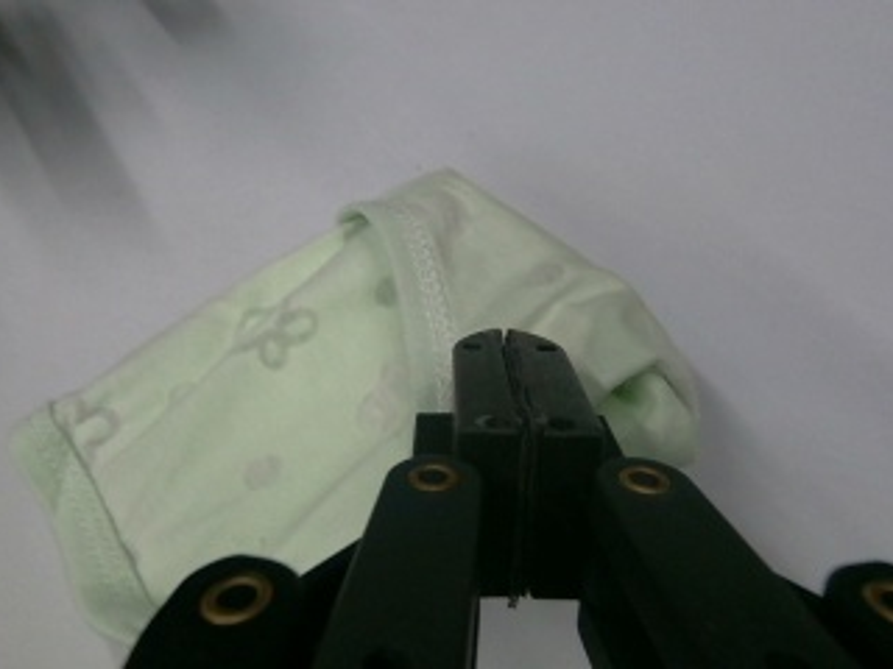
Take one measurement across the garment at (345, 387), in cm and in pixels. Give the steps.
Physical size ≈ 14.0 cm
Opposite edges: (38, 487), (635, 293)
Size in pixels = √((635 − 38)² + (487 − 293)²) = 628 px
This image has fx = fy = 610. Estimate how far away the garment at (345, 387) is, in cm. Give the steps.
Depth = focal length × physical size / size in pixels = 610 × 14.0 / 628 = 13.6 cm
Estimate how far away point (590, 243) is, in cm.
17.1
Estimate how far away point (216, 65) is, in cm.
22.9
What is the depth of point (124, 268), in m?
0.188
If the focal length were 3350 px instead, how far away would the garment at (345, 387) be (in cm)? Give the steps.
Depth = focal length × physical size / size in pixels = 3350 × 14.0 / 628 = 74.7 cm
